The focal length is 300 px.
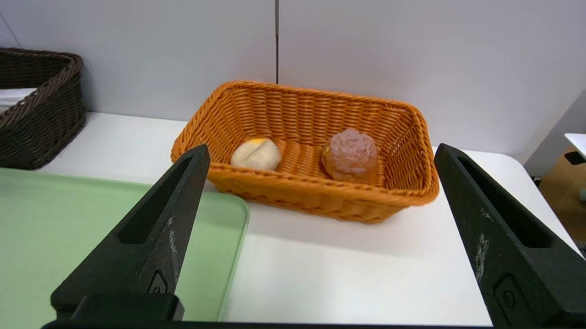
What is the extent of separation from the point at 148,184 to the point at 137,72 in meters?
0.196

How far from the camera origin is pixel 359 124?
0.443 metres

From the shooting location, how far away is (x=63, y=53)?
456mm

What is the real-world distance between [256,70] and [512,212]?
40.9cm

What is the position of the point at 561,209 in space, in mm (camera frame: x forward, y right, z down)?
(1347, 1215, 185)

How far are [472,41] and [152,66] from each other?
45.9 cm

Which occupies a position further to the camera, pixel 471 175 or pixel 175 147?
pixel 175 147

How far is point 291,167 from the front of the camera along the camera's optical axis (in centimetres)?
43.1

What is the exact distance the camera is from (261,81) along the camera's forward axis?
45.4cm

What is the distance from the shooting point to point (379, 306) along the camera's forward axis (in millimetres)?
308

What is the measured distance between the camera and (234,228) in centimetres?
37.1

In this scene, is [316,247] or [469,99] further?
[469,99]

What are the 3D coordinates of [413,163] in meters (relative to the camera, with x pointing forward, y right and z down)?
(0.359, 0.142, -0.006)

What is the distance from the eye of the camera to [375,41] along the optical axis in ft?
1.303

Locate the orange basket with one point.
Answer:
(320, 201)

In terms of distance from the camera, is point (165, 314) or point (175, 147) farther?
point (175, 147)

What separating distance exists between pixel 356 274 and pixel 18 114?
1.473 feet

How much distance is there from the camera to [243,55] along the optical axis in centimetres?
43.1
